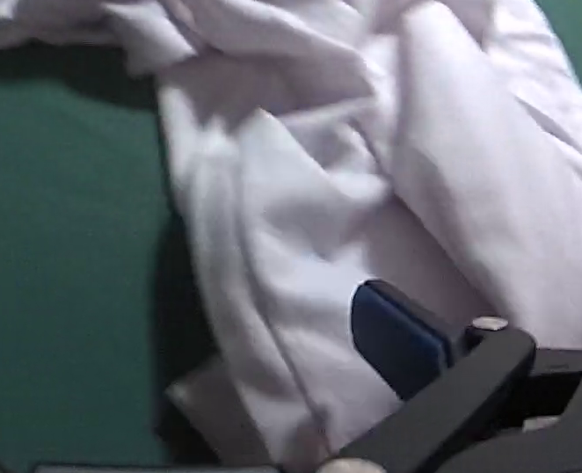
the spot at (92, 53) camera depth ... 10.8 inches
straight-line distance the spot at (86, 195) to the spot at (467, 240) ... 5.4 inches
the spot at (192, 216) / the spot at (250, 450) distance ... 3.4 inches
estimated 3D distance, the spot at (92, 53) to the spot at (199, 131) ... 2.6 inches
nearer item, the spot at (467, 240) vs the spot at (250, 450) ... The spot at (250, 450)
